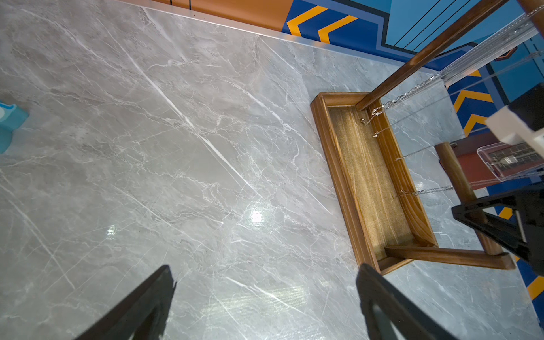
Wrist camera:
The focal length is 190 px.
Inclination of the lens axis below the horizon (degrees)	64°
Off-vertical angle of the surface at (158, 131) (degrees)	90°
